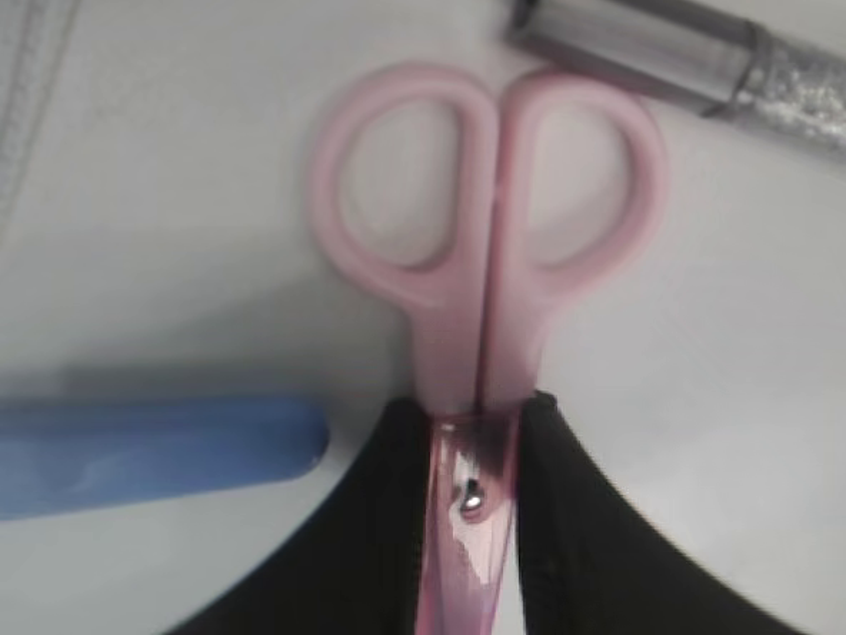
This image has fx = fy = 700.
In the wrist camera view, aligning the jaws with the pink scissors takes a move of 0.1 centimeters right and 3.1 centimeters up.
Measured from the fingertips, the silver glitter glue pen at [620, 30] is 7.2 centimeters away.
